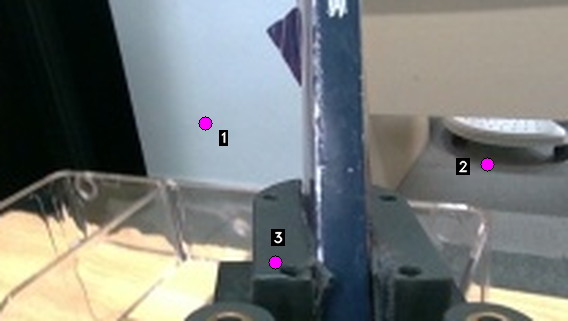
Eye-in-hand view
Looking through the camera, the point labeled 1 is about 1.82 metres away.
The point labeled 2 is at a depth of 1.89 metres.
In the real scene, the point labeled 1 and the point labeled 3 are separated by 1.76 metres, point to point.
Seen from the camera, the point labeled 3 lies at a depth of 0.08 metres.
